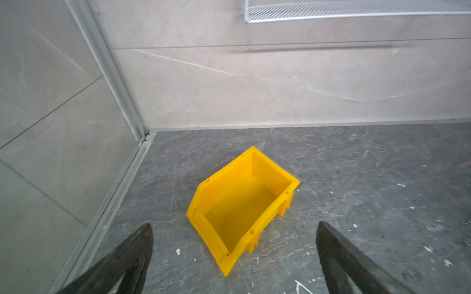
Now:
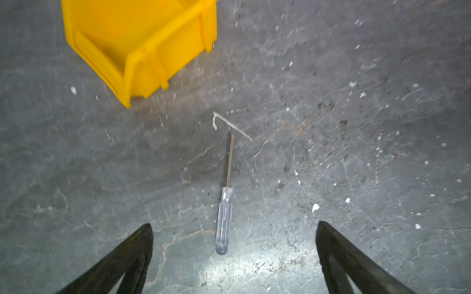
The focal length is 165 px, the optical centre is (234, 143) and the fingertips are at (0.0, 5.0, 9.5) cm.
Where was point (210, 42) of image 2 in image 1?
[284, 210]
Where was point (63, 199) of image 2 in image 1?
out of view
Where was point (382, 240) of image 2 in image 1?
out of view
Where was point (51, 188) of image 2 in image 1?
out of view
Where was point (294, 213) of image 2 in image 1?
out of view
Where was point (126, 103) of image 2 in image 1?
[226, 273]
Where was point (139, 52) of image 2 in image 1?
[249, 234]
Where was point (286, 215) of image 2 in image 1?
out of view
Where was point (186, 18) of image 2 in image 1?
[278, 205]
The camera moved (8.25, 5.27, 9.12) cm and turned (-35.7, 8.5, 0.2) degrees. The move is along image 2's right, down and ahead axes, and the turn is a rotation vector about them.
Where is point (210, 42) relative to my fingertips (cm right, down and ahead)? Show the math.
Match in image 1: (284, 210)
Lens distortion: small, but non-square pixels can throw off triangulation
Estimated depth ≈ 24.6 cm
Right of the camera ≈ -3.7 cm
Down from the camera ≈ -14.0 cm
Offset = (right, down, depth) - fingertips = (-3.7, -14.0, 24.6) - (0.0, 5.0, 9.5) = (-3.7, -19.0, 15.1) cm
Would closing now pinch that exact spot? no
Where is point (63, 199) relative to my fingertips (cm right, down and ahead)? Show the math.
Match in image 1: out of view, so can't triangulate
Estimated depth ≈ 20.8 cm
Right of the camera ≈ -21.7 cm
Down from the camera ≈ 6.7 cm
Offset = (right, down, depth) - fingertips = (-21.7, 6.7, 20.8) - (0.0, 5.0, 9.5) = (-21.7, 1.7, 11.3) cm
Would closing now pinch that exact spot? no
